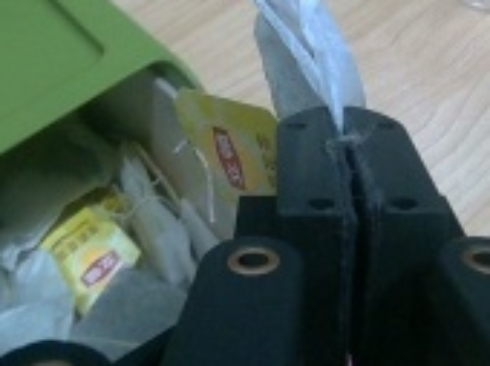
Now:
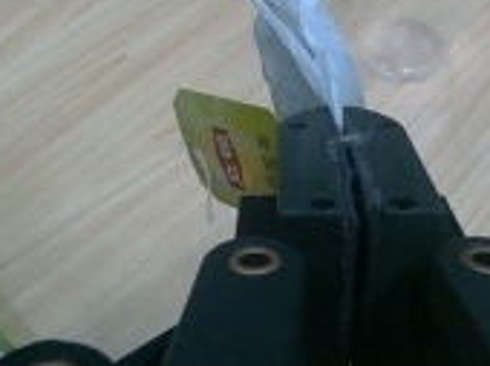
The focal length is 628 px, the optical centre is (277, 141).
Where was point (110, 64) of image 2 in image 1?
out of view
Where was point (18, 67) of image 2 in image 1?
out of view
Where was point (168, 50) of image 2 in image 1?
out of view
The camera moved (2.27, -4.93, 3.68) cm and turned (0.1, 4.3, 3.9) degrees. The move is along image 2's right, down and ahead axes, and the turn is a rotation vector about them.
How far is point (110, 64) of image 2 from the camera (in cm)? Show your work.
Same point in image 1: out of view, so can't triangulate
Depth ≈ 34.3 cm
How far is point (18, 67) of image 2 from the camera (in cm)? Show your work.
Same point in image 1: out of view, so can't triangulate
Depth ≈ 34.6 cm
